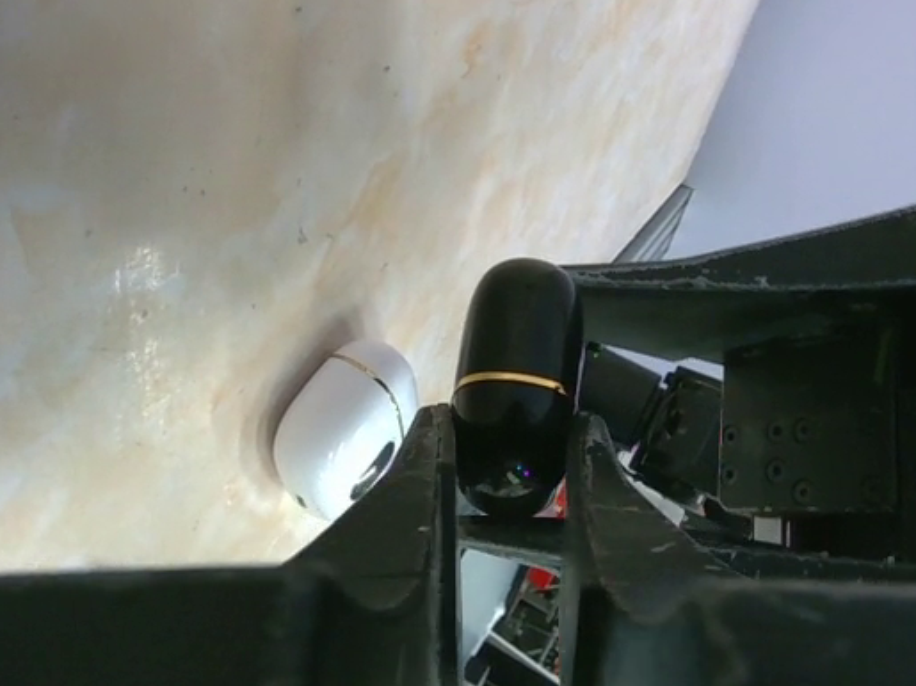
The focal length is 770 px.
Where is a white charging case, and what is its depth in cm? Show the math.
Pixel: (347, 420)
Edge pixels: (292, 493), (402, 358)
Apparent span = √((402 - 292)² + (493 - 358)²) = 174 px
Actual span ≈ 4.4 cm
Depth = focal length · actual span / apparent span = 770 · 4.4 / 174 = 19.5 cm
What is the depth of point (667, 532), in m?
0.090
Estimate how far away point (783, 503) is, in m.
0.177
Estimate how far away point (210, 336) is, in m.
0.154
